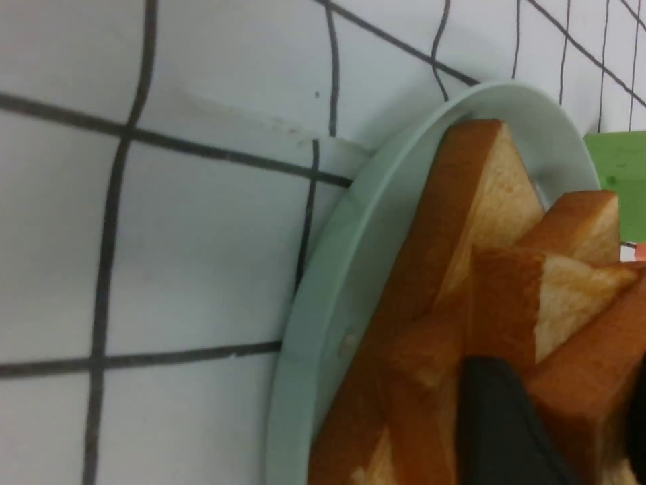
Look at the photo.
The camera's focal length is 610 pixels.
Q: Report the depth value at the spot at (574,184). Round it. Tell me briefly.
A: 0.21 m or so.
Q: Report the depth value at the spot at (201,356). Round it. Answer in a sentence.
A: It's about 0.13 m away.
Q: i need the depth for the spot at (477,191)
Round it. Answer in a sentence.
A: I'd say 0.16 m.
